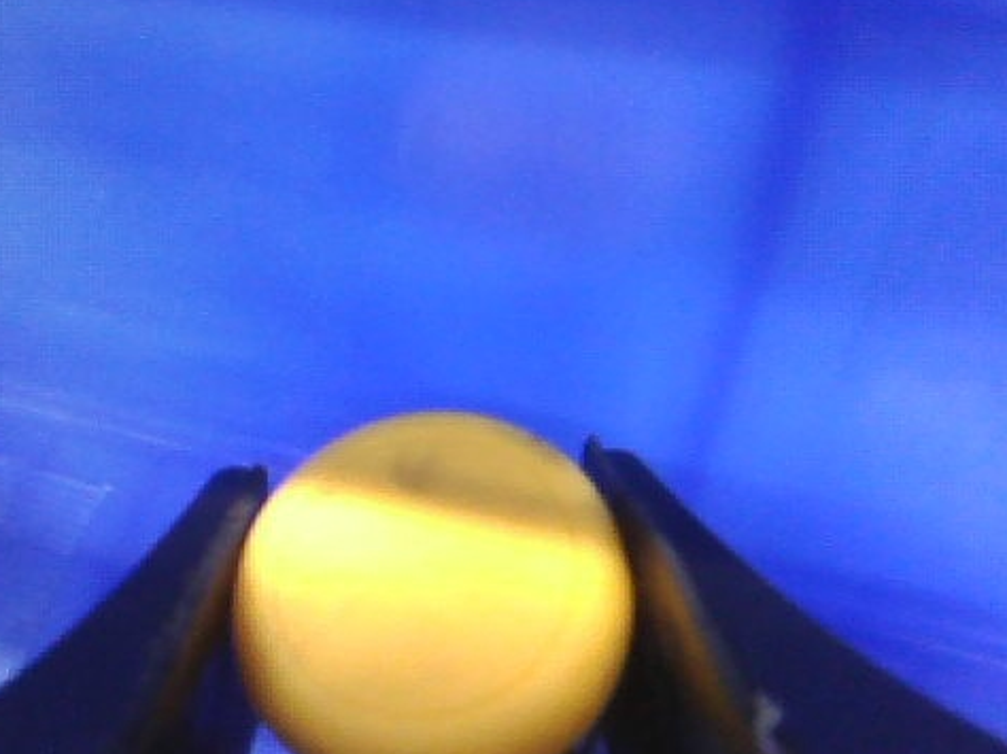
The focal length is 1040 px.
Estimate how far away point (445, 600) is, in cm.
8.7
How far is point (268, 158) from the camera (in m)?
0.121
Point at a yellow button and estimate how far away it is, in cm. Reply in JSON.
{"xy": [434, 608], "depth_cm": 8.6}
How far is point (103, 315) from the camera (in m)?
0.165
